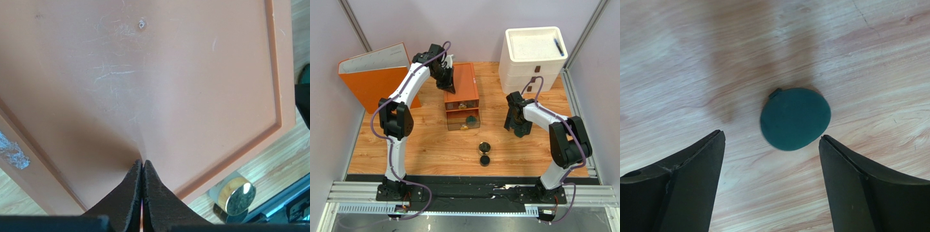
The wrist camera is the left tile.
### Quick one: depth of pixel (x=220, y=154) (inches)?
about 6.9in

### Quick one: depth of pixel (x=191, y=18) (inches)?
about 5.1in

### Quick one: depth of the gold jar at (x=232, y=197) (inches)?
about 14.8in

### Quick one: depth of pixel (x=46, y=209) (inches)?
about 5.0in

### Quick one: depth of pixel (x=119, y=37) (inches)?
about 4.6in

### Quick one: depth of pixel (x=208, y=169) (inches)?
about 6.9in

